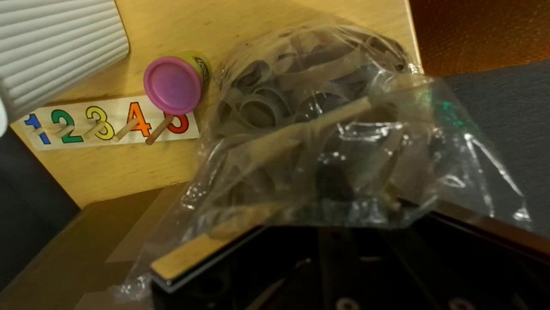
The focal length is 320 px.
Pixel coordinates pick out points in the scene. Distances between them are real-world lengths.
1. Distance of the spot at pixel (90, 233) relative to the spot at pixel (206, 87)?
21.1 cm
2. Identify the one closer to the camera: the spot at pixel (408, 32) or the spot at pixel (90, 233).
the spot at pixel (408, 32)
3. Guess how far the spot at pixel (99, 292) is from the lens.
26.0 cm
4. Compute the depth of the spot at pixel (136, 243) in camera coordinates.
30.5 cm
